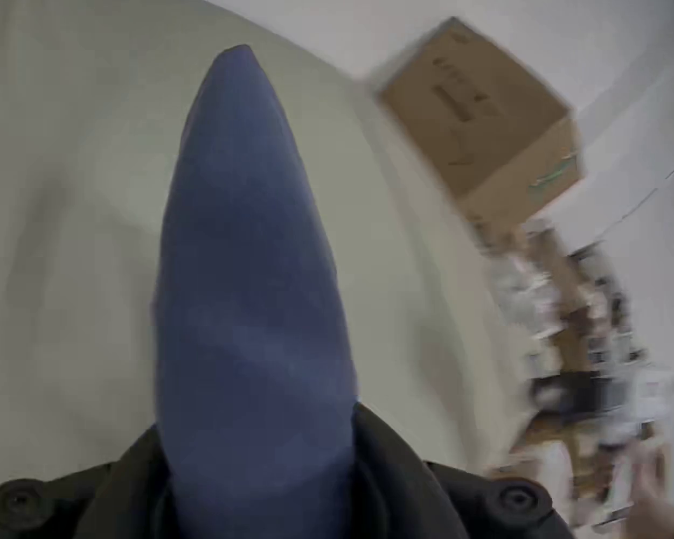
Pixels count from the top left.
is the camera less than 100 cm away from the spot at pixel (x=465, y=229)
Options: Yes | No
Yes
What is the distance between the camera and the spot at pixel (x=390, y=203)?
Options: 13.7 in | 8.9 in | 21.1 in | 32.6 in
21.1 in
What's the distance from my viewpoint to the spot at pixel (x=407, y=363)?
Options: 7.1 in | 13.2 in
13.2 in
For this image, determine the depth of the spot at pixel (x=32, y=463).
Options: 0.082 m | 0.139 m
0.082 m
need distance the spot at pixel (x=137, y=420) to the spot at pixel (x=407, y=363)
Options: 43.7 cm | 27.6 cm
27.6 cm
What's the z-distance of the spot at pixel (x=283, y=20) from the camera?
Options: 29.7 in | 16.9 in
29.7 in
